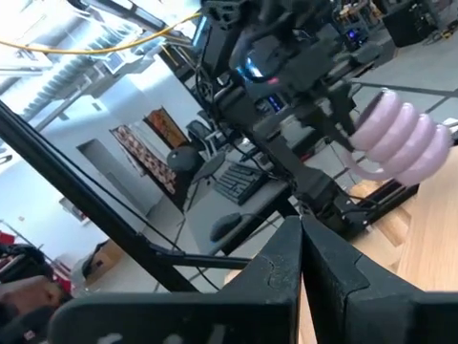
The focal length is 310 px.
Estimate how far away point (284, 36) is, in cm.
38.2
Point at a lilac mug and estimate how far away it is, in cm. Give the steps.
Pixel: (402, 140)
Edge pixels: (358, 121), (434, 172)
Span in the image = √((434 - 358)² + (172 - 121)²) = 92 px
True span ≈ 11.0 cm
Depth = focal length · true span / span in the image = 310 · 11.0 / 92 = 37.1 cm
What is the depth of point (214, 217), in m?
1.15
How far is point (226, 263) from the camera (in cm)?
68.3
